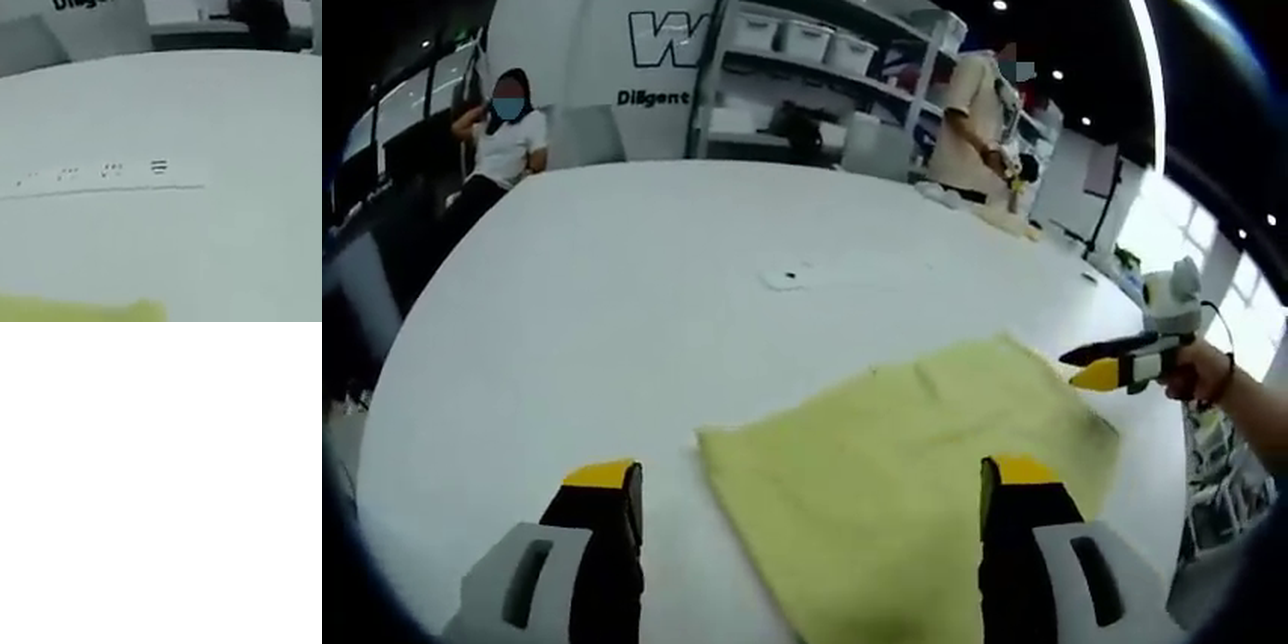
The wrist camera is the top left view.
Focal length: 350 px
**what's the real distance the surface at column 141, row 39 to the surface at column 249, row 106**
approx 82.4 inches

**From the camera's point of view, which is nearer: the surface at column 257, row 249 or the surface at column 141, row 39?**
Should be the surface at column 257, row 249.

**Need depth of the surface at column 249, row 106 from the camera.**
It's about 18.2 inches away.

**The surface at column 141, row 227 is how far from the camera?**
Roughly 9.8 inches from the viewpoint.

